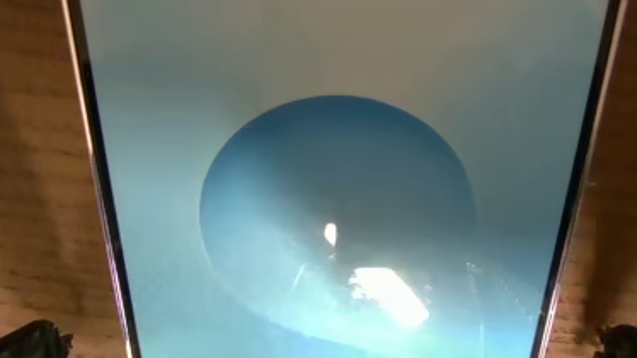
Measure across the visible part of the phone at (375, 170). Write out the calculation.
Physical size ~ 7.0 cm
Edges: (94, 170), (583, 170)
Apparent size = 583 - 94 = 489 px
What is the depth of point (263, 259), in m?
0.09
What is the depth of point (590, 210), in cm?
9.0
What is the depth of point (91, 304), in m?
0.10
